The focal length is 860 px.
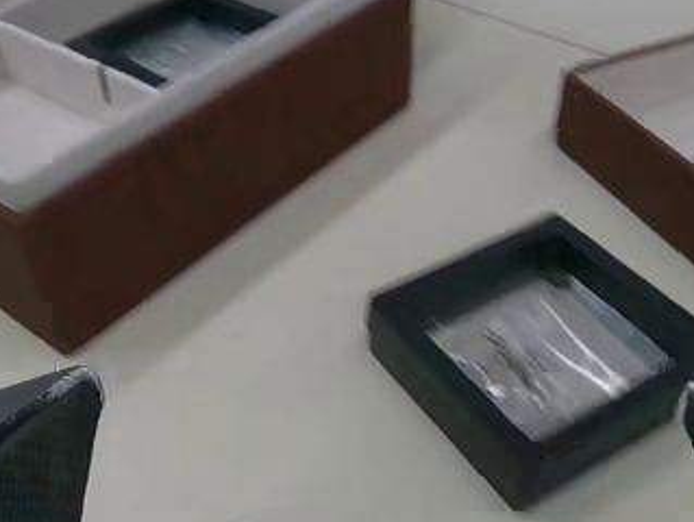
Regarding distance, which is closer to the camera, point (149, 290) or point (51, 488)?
point (51, 488)

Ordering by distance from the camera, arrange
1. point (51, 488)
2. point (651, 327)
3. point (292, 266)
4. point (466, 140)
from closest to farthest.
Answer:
point (51, 488)
point (651, 327)
point (292, 266)
point (466, 140)

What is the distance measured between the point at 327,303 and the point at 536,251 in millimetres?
64

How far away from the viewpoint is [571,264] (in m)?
0.251

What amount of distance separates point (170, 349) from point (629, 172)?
15.8 centimetres

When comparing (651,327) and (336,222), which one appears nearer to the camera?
(651,327)

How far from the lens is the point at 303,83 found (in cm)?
28.1

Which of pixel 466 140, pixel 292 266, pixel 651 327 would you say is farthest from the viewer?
pixel 466 140

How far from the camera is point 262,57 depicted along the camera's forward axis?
26.6 cm

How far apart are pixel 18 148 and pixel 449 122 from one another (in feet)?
0.535

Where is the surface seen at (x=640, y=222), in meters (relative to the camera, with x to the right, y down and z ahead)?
(0.097, -0.012, 0.284)

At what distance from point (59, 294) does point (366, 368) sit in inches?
3.46

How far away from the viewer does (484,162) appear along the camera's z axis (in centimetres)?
31.6

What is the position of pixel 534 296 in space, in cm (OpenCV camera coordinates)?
(5.5, 1.1, 25.2)

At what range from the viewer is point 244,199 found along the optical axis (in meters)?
0.280

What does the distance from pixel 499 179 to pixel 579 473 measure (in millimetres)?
130

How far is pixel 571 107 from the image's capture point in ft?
1.000

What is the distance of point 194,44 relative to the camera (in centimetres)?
34.8

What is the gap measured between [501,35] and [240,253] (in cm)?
17.9

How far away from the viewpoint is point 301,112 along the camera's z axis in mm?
287

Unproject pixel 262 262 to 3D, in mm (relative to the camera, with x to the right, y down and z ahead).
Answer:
(-28, 1, 276)

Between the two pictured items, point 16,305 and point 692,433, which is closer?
point 692,433

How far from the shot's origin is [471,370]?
230 mm
